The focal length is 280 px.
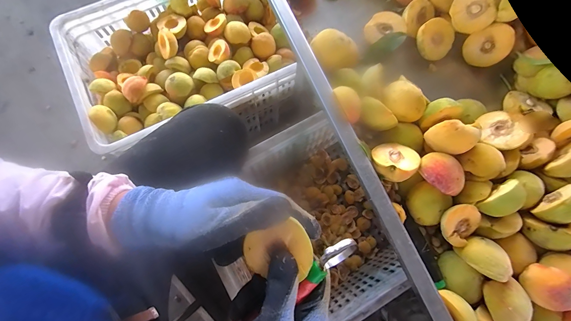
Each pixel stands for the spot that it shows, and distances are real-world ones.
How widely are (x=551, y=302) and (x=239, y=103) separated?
1.975ft

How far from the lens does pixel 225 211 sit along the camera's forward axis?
226mm

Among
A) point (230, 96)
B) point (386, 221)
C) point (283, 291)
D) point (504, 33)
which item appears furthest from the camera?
point (230, 96)

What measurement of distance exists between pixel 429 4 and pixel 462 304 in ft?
1.464

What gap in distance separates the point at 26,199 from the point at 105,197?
0.063m

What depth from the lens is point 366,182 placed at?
1.158ft

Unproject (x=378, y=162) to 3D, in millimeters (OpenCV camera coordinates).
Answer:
(122, 3, 361)

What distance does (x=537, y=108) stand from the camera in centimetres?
41.6

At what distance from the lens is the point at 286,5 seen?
42.1cm

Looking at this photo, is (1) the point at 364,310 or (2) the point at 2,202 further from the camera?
(1) the point at 364,310

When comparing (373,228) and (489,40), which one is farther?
(373,228)

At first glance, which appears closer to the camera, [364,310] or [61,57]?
[364,310]

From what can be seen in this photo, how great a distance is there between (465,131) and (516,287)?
194 mm

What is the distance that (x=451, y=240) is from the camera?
34.1 cm

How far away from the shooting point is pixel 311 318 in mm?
233

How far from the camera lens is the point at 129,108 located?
628mm

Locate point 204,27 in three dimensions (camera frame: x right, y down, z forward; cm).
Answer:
(-20.4, -33.4, 69.1)

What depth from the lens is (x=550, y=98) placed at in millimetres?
406

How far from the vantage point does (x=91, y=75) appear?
69.4 centimetres

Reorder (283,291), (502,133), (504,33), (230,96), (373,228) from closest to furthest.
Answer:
(283,291) → (502,133) → (504,33) → (230,96) → (373,228)

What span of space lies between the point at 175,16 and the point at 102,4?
162mm

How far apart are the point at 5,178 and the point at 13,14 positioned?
124.4cm

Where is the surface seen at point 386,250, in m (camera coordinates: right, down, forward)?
(0.278, 0.250, 0.764)
